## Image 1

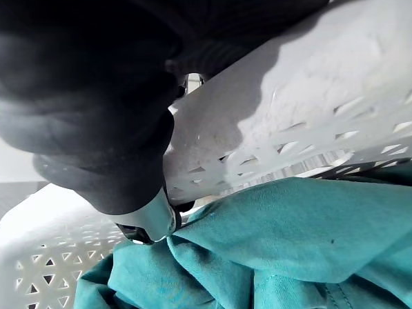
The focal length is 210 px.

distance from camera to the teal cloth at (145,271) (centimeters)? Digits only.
10.6

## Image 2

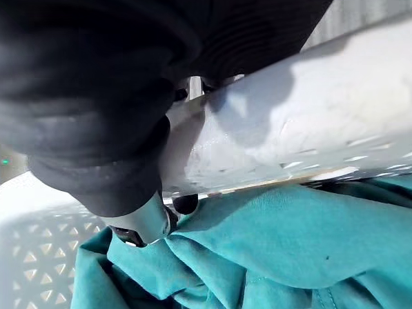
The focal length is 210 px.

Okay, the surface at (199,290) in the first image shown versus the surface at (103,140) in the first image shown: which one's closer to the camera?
surface at (103,140) in the first image shown

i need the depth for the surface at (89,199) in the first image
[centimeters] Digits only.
6.1

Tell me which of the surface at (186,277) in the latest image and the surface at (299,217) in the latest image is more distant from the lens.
surface at (186,277) in the latest image

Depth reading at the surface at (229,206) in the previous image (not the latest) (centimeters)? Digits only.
9.6

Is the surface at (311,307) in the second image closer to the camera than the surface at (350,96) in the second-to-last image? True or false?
false

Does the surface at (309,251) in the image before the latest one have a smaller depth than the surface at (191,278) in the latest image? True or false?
true

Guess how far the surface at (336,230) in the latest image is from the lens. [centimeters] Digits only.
9.1

